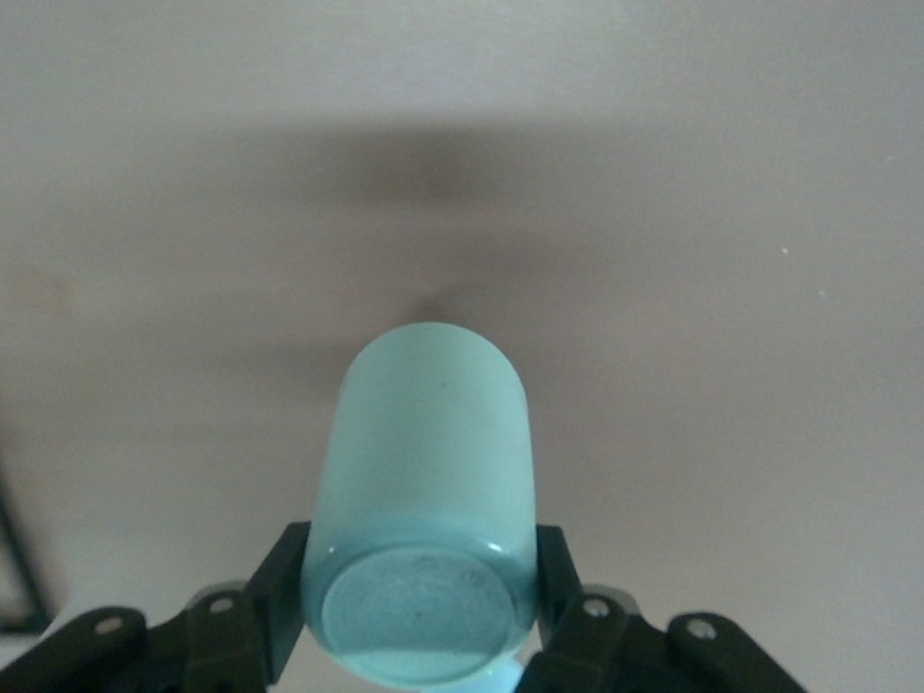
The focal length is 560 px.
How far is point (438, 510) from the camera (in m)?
0.120
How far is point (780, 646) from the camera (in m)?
0.393
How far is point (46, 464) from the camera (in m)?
0.310
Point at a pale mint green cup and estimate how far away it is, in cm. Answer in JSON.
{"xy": [419, 573], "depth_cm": 11.9}
